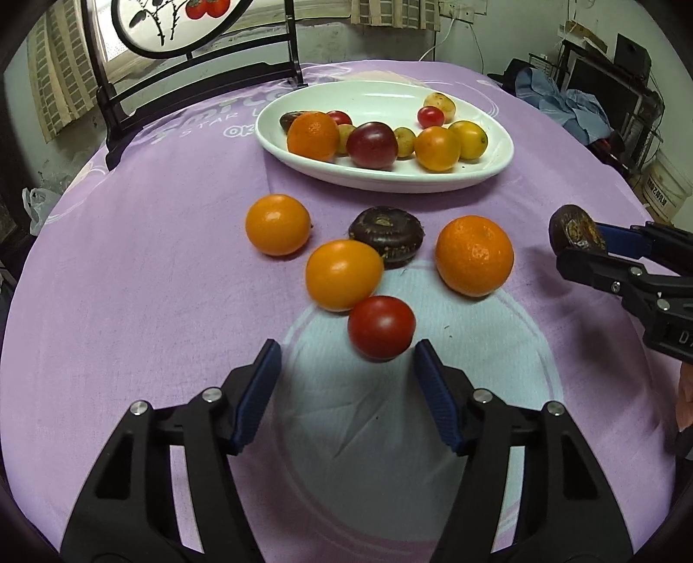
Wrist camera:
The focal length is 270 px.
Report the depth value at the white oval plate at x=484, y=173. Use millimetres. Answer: 157
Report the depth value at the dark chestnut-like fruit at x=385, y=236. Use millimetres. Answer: 142
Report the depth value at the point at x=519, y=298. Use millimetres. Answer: 140
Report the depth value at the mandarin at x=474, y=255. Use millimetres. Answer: 117
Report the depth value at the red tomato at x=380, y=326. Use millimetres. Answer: 108
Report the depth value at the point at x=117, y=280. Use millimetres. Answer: 151
